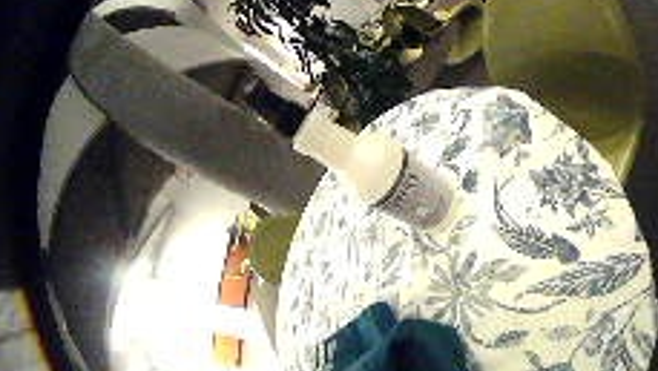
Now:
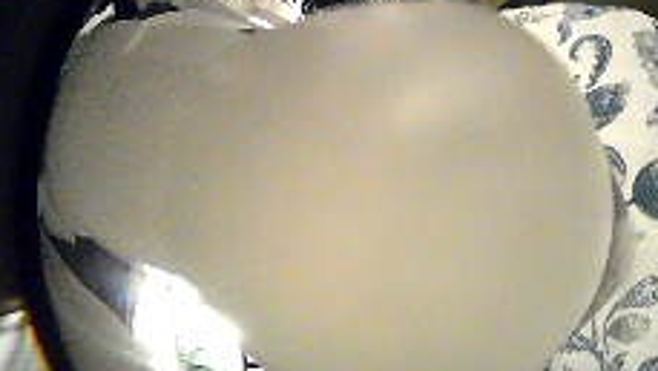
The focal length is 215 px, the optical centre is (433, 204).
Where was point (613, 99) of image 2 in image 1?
[462, 143]
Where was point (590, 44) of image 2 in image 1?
[463, 114]
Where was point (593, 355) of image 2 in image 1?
[445, 254]
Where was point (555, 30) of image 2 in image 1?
[450, 107]
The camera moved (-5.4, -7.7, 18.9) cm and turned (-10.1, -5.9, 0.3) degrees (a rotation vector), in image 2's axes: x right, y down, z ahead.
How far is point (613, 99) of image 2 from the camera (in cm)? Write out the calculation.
In image 1: (462, 143)
Lens distortion: too large to triangulate
Depth by eye ≈ 12.0 cm
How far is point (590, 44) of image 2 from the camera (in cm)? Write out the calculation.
In image 1: (463, 114)
Lens distortion: too large to triangulate
Depth by eye ≈ 13.5 cm
